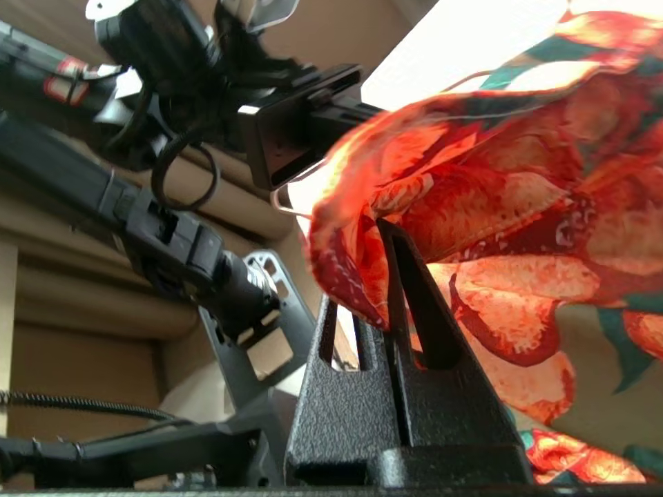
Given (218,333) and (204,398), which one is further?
(204,398)

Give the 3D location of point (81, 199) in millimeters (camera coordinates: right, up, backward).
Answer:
(-243, 47, -431)

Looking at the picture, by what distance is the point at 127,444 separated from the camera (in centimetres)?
25.0

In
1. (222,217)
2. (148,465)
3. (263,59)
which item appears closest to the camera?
(148,465)

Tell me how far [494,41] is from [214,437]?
1.841ft

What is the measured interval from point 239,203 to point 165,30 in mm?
1238

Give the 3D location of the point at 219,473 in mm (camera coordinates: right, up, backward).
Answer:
(-74, -149, -293)

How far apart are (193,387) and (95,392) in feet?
1.132

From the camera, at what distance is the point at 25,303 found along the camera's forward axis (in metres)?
1.479

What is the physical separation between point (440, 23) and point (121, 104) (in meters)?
0.480

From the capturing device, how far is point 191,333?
1.941m

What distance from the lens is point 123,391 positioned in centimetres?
172.8

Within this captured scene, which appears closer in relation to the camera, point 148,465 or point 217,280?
point 148,465

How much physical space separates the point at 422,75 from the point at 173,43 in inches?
15.89

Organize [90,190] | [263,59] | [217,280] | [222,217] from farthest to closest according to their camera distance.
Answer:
[222,217]
[217,280]
[90,190]
[263,59]

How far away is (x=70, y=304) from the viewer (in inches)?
61.46

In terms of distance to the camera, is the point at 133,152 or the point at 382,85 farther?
the point at 382,85

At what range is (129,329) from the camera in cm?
179.4

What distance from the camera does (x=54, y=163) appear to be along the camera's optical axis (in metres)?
0.411

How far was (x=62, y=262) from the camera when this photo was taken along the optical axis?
147.0 centimetres

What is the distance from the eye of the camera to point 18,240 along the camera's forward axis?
131.4cm

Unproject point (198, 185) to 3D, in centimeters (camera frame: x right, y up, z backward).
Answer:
(-41.0, 19.4, -137.0)

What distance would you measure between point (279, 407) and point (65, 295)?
1485 mm
